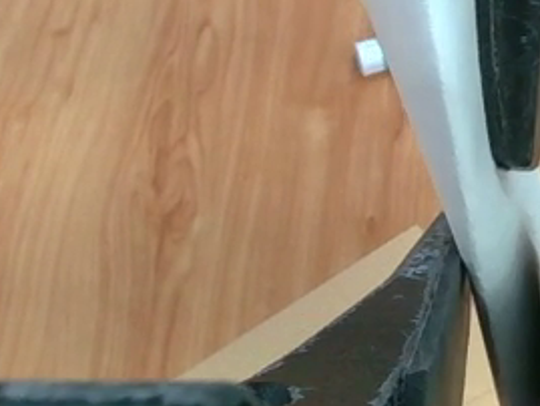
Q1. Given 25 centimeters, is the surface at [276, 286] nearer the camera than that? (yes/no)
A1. No

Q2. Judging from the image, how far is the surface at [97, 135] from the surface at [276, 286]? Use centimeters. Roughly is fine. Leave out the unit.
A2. 13

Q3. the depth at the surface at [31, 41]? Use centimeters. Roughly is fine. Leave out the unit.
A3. 54

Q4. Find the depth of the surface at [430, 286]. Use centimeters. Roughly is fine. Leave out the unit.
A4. 10

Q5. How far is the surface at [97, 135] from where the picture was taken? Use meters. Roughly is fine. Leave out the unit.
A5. 0.51

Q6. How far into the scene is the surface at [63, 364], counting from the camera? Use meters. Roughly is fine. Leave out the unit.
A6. 0.46

